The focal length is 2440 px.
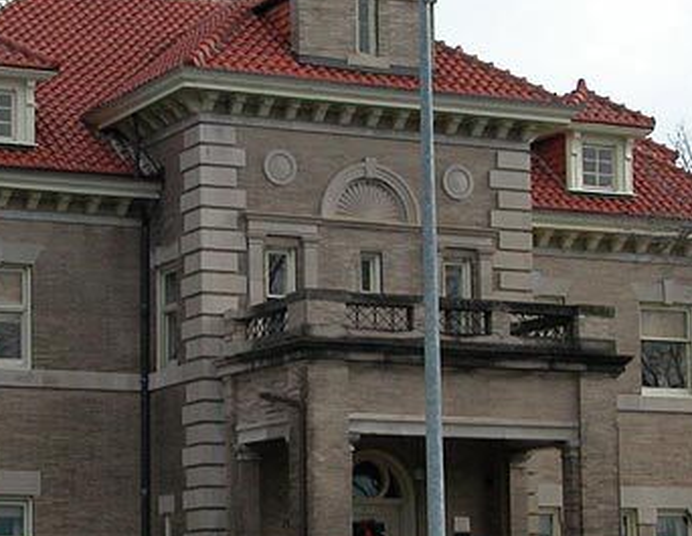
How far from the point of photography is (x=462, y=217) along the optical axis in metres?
42.8

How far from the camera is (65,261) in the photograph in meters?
41.9

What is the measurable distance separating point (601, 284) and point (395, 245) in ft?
26.4

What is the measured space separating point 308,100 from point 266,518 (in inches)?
276

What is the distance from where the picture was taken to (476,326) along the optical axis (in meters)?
39.5

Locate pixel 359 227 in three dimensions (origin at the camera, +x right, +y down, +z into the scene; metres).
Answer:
(0.22, -0.69, 41.65)

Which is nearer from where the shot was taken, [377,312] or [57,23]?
[377,312]

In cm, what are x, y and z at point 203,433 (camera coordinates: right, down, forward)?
(-235, 274, 4027)

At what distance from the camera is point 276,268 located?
41.3 metres

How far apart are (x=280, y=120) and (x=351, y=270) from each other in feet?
9.19

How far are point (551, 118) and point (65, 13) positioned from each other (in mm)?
9613

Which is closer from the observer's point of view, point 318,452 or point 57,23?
point 318,452

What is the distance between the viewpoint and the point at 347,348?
37.6m

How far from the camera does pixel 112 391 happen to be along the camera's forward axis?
138ft

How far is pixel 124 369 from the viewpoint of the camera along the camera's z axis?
4223 centimetres

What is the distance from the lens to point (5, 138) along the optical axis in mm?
41504

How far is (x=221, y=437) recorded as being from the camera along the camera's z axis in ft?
131

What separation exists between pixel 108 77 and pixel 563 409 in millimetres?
10836

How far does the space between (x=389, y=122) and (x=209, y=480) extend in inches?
274

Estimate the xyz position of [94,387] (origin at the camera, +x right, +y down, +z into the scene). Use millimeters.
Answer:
(-4334, 2055, 41876)
